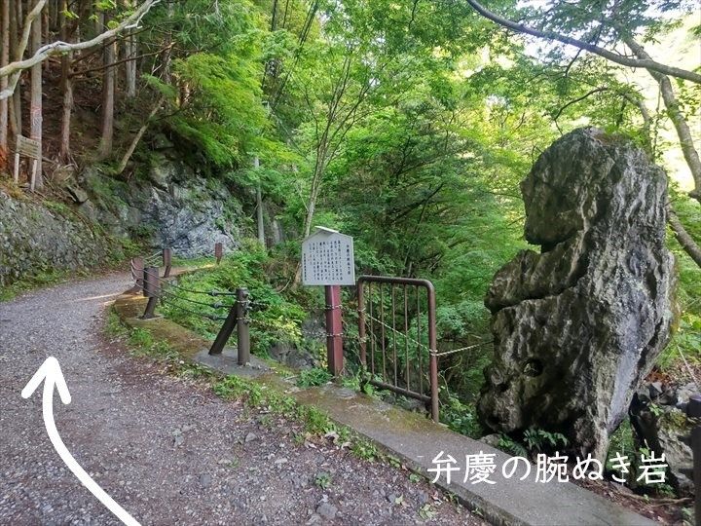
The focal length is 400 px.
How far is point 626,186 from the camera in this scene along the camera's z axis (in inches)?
134

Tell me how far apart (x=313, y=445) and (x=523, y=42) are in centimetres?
596

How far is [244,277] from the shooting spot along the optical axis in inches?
376

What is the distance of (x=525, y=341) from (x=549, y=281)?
0.58 metres

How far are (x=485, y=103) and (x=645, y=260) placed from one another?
290 inches

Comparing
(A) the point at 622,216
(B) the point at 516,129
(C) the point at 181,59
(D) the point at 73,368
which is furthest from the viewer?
(C) the point at 181,59

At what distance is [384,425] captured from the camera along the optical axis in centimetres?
305

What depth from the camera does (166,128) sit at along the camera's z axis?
15.4m

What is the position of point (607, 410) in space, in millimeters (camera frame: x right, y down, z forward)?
(2081, 1196, 3254)

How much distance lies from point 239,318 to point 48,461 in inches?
75.1

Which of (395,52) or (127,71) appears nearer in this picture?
(395,52)

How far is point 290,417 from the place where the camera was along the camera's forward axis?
3.24 meters

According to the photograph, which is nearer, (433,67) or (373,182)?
(433,67)

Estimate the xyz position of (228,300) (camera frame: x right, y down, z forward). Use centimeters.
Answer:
(-244, 75, 800)

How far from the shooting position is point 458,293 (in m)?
7.91

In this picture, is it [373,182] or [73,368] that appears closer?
[73,368]

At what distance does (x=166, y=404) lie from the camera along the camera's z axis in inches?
141

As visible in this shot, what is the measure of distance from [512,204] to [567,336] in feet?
21.0

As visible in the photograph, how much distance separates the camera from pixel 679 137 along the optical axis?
6.31m

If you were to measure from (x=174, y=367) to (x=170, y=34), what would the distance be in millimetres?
11975

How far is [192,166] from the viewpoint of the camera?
52.4 feet

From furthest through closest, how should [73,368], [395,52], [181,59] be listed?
1. [181,59]
2. [395,52]
3. [73,368]

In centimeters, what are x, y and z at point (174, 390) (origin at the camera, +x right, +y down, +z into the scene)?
(-170, 123, 388)
